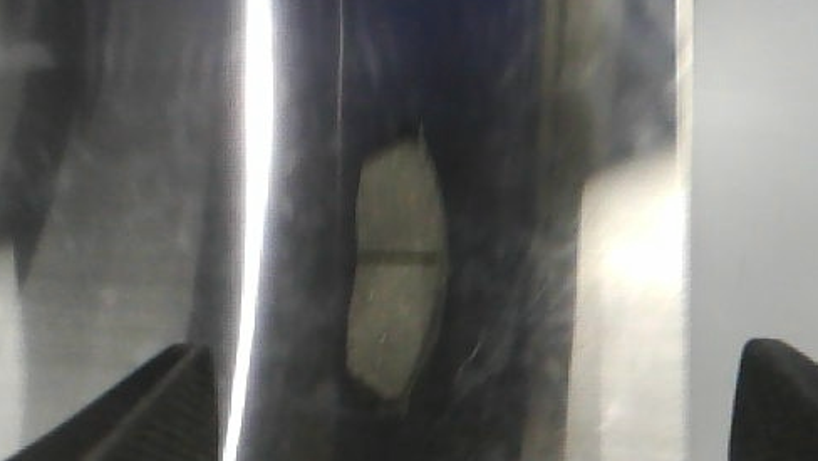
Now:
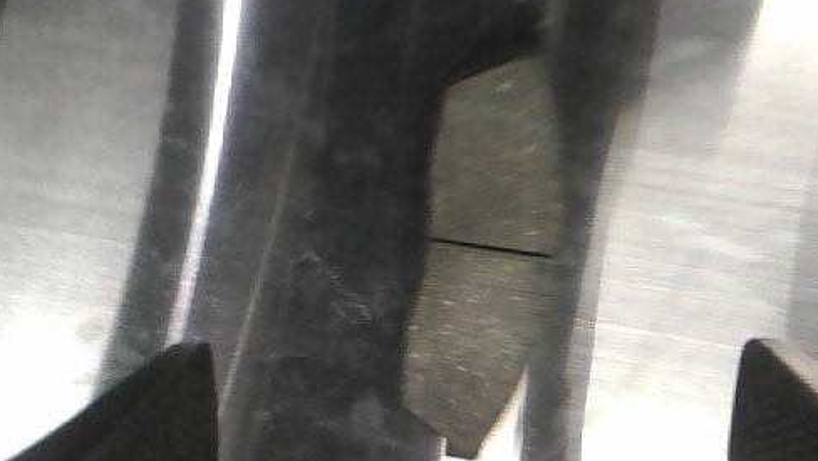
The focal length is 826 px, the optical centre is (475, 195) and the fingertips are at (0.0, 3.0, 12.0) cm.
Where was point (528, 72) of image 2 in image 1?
[410, 151]
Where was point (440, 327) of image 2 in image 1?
[367, 314]
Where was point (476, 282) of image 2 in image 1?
[388, 282]
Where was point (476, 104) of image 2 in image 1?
[380, 173]
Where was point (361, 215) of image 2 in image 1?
[317, 257]
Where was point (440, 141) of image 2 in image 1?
[360, 198]
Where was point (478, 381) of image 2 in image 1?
[395, 345]
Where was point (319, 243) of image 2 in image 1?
[291, 278]
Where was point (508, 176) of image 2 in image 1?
[402, 212]
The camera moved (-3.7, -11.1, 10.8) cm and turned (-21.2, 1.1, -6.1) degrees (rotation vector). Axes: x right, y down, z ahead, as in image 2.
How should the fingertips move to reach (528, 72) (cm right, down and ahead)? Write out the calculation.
In image 1: (410, 151)
Lens distortion: small
With the camera's turn undone = (410, 151) rotated by (21.2, -1.1, 6.1) degrees = (410, -185)
Shift in y = -185 - 72 = -257 px
Pixels from centre = -185 - 195 = -380 px
Depth = (focal length · move down - pixels from centre · move ahead) / shift = (826 · (-11.1) - (-380) · 10.8) / (-257) = (-9168.6 - (-4104)) / (-257) = -5064.6 / (-257) = 19.7 cm
Right of the camera = (x - centre x) · depth / focal length = (528 - 475) · 19.7 / 826 = 1.3 cm
Down from the camera = (y - centre y) · depth / focal length = (72 - 195) · 19.7 / 826 = -2.9 cm
From the fingertips = (right, down, depth) - fingertips = (1.3, -2.9, 19.7) - (0.0, 3.0, 12.0) = (1.3, -5.9, 7.7) cm
Between the fingers? no
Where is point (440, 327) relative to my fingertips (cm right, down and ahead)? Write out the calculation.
In image 1: (367, 314)
Lens distortion: small
With the camera's turn undone = (367, 314) rotated by (21.2, -1.1, 6.1) degrees = (353, -9)
Shift in y = -9 - 327 = -336 px
Pixels from centre = -9 - 195 = -204 px
Depth = (focal length · move down - pixels from centre · move ahead) / shift = (826 · (-11.1) - (-204) · 10.8) / (-336) = (-9168.6 - (-2203.2)) / (-336) = -6965.4 / (-336) = 20.7 cm
Right of the camera = (x - centre x) · depth / focal length = (440 - 475) · 20.7 / 826 = -0.9 cm
Down from the camera = (y - centre y) · depth / focal length = (327 - 195) · 20.7 / 826 = 3.3 cm
From the fingertips = (right, down, depth) - fingertips = (-0.9, 3.3, 20.7) - (0.0, 3.0, 12.0) = (-0.9, 0.3, 8.7) cm
Between the fingers? no
